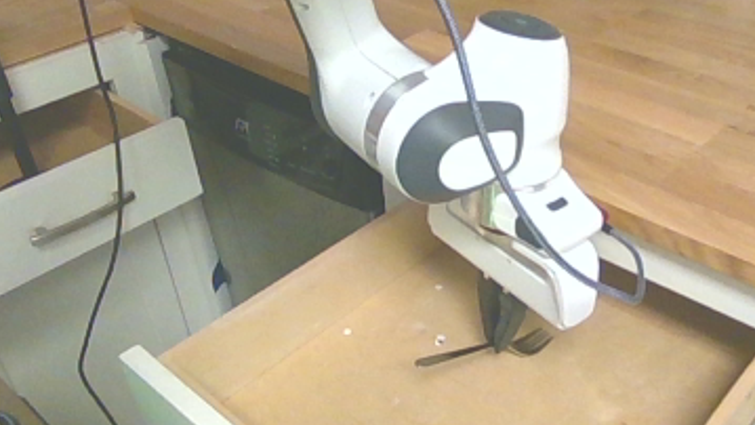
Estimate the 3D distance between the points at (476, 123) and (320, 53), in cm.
14.5
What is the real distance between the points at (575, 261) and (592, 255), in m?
0.020
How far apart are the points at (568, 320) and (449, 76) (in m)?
0.238
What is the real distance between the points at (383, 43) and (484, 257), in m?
0.225
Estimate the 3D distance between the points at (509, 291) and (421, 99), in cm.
24.3
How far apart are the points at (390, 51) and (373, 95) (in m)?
0.055
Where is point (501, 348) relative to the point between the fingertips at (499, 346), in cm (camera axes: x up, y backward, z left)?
0.1, 1.6, -0.2
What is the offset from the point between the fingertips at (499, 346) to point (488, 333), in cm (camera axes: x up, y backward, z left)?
1.5, 1.2, 1.1
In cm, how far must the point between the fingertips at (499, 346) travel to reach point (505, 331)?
3.8
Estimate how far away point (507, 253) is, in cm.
74.0
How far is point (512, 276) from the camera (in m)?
0.745
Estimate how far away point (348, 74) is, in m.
0.655
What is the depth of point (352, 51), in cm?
65.8
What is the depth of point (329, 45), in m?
0.642
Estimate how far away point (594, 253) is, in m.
0.702
